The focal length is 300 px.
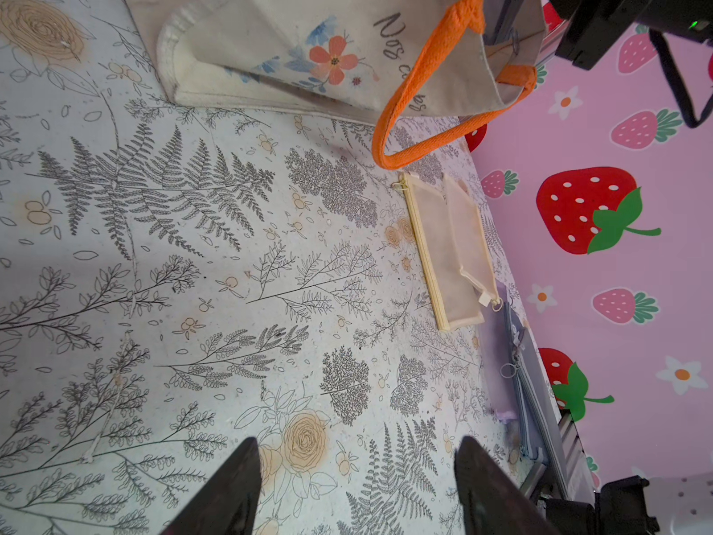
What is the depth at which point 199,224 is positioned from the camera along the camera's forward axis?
0.754 ft

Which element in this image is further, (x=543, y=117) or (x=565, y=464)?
(x=543, y=117)

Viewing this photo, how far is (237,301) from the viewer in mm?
229

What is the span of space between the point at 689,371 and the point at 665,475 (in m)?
0.186

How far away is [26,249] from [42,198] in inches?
1.19

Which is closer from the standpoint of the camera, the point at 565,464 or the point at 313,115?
the point at 313,115

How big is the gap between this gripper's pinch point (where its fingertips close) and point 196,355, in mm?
151

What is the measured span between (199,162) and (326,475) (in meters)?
0.254

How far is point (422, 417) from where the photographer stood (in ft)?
1.051

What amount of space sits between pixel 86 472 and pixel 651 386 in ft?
2.601

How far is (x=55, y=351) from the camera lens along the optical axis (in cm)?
15.9

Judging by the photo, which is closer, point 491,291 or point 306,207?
point 306,207

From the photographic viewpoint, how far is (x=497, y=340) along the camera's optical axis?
0.478 metres

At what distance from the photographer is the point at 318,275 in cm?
29.0

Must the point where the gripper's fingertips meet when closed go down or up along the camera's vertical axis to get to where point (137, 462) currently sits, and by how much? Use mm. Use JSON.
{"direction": "down", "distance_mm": 46}

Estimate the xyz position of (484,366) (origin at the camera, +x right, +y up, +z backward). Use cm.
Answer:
(19.5, -14.1, -44.4)

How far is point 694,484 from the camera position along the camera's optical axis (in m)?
0.311

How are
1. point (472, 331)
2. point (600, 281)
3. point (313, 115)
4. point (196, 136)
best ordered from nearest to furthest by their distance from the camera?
point (196, 136)
point (313, 115)
point (472, 331)
point (600, 281)

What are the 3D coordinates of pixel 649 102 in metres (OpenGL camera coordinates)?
(0.546, 0.288, -0.553)

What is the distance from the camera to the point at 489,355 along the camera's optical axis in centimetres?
45.1

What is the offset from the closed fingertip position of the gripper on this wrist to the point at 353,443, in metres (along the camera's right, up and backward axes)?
(-0.005, -0.089, -0.160)

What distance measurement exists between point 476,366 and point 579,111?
56.8 centimetres

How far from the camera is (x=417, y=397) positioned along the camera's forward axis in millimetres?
324

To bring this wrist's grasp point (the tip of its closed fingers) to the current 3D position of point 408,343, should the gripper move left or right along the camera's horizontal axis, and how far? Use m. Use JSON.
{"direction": "right", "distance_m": 0.058}

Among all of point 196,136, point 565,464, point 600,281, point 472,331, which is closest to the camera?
point 196,136

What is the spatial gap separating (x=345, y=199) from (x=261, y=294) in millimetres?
159

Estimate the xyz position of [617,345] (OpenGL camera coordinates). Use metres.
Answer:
(0.515, -0.144, -0.571)
